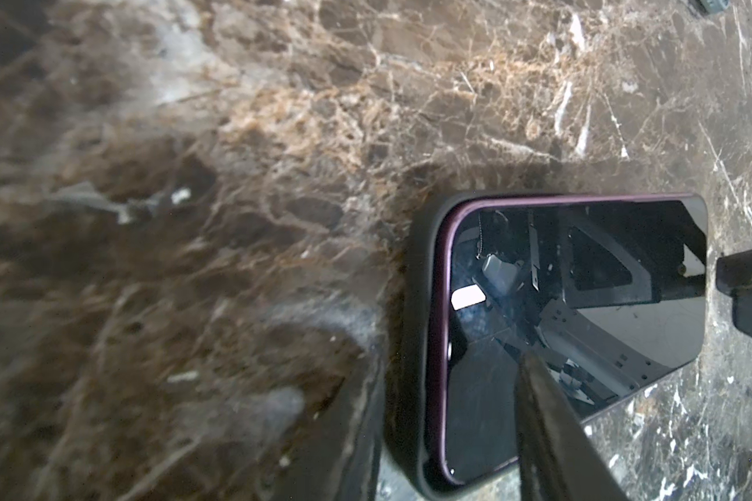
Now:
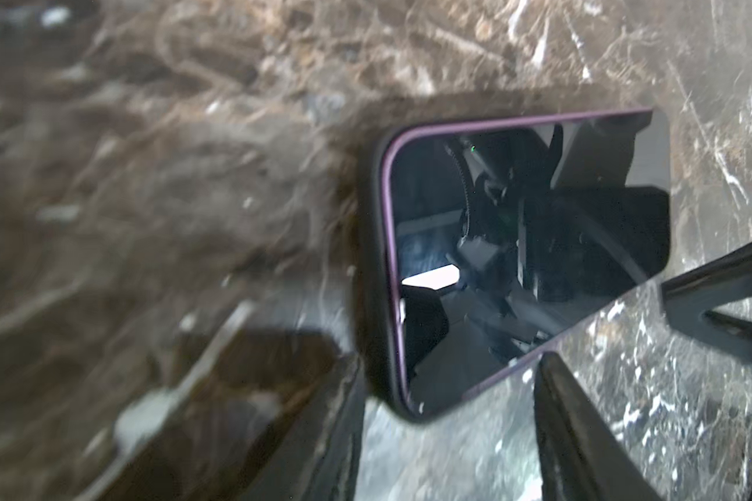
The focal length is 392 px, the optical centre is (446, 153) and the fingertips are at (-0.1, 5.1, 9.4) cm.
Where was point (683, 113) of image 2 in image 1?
[714, 173]
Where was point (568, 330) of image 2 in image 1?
[606, 410]
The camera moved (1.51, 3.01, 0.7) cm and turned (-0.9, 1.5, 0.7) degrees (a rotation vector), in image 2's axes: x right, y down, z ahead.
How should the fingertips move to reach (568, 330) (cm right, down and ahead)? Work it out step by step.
In image 1: (606, 410)
Lens distortion: small
Corrected for the turn = (606, 410) rotated by (0.9, -1.5, -0.7) degrees = (596, 397)
Disparity in y = 397 - 330 = 67 px
Pixels from centre = 397 - 153 = 244 px
Depth = (focal length * move down - pixels from centre * move ahead) / disparity = (392 * 3.01 - 244 * 0.7) / 67 = (1179.92 - 170.8) / 67 = 1009.12 / 67 = 15.1 cm
Right of the camera: about 4.7 cm
Down from the camera: about 6.4 cm
Offset = (right, down, depth) - fingertips = (4.7, 6.4, 15.1) - (-0.1, 5.1, 9.4) = (4.8, 1.3, 5.7) cm
Between the fingers? no
